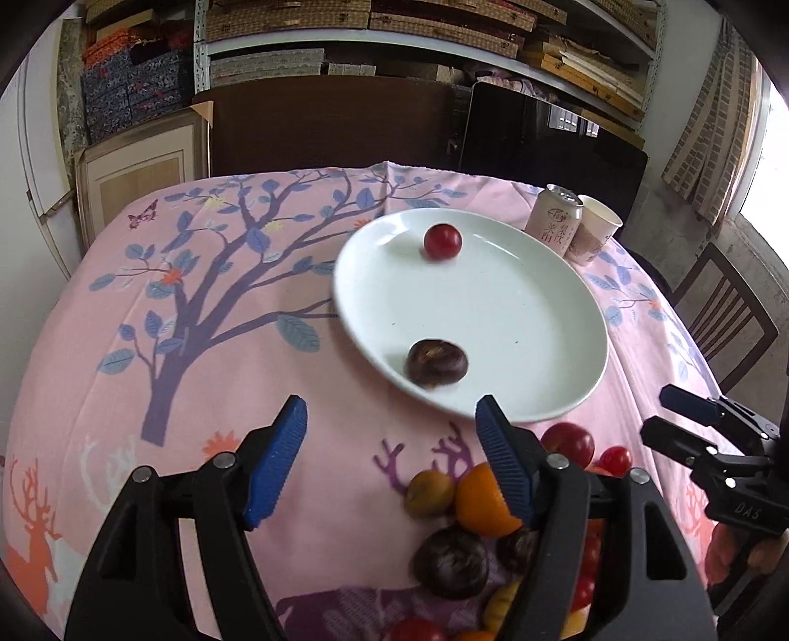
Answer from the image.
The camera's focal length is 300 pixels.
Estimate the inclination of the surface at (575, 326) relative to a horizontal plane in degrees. 36°
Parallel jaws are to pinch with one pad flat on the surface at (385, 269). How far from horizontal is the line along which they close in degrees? 73°
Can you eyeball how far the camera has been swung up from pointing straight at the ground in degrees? 41°
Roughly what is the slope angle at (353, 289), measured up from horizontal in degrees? 45°
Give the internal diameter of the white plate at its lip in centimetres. 24.4 cm
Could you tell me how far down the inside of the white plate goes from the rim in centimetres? 3.1 cm
